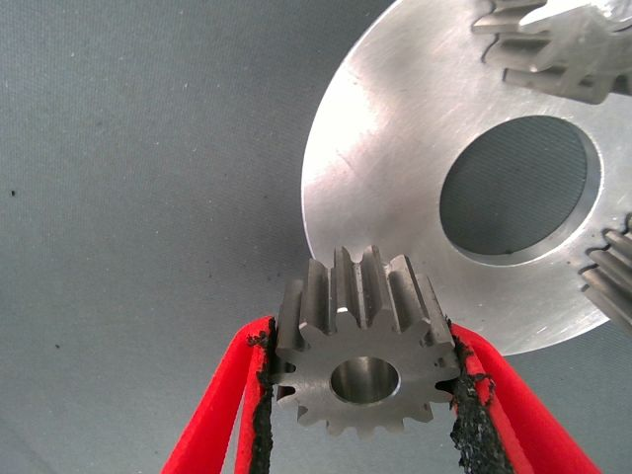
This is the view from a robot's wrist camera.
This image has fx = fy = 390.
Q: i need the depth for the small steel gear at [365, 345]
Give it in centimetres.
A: 7.9
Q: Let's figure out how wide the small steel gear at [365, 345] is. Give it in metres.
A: 0.036
